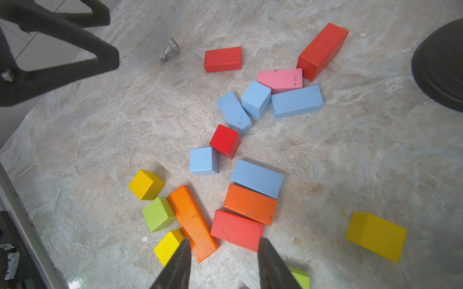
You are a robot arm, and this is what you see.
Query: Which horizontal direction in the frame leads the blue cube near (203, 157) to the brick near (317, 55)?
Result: Right.
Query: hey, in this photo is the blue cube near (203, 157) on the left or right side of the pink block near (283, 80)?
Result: Left.
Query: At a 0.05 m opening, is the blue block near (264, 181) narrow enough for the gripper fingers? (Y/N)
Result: Y.
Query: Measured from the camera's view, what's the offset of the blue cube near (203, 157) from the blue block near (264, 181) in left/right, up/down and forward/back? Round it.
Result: 0.08 m to the left / 0.03 m up / 0.01 m forward.
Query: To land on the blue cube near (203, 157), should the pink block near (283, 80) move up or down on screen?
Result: Down.
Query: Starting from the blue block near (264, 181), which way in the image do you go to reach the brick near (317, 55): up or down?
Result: Up.
